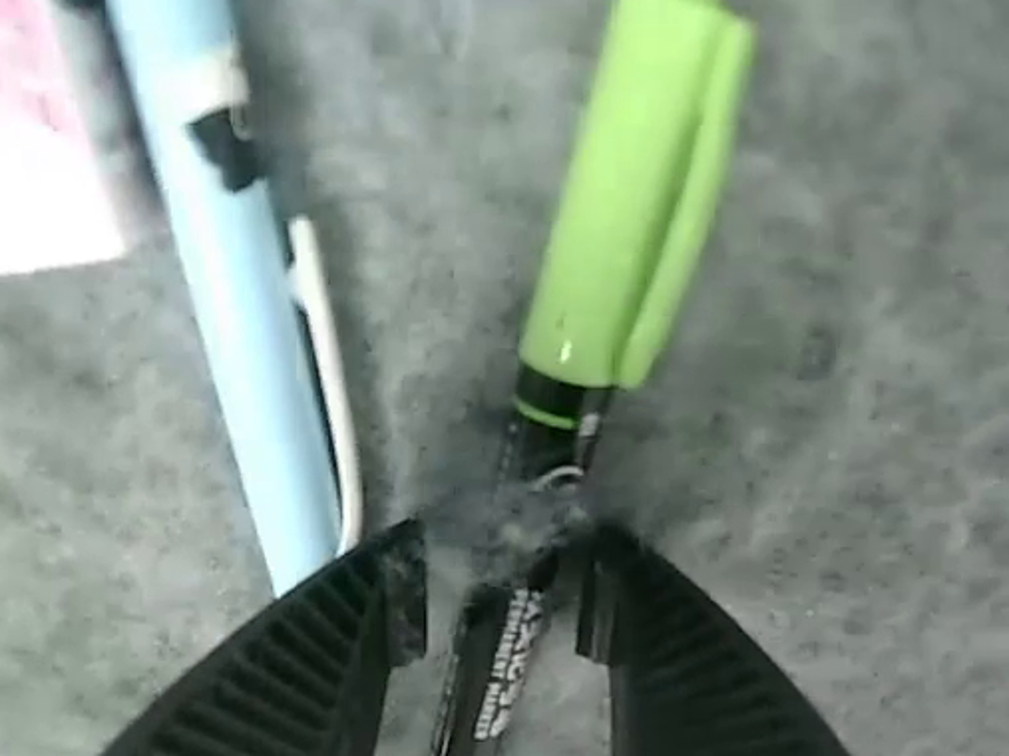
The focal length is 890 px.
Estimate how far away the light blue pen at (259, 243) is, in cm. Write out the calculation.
Actual size ~ 1.5 cm
Endpoints: (181, 266), (313, 228)
Size in the image = sqrt((313 - 181)**2 + (266 - 228)**2) = 137 px
Distance = focal length * actual size / size in the image = 890 * 1.5 / 137 = 9.7 cm
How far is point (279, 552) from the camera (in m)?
0.119
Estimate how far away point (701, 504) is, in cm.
11.7
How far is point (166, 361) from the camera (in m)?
0.113
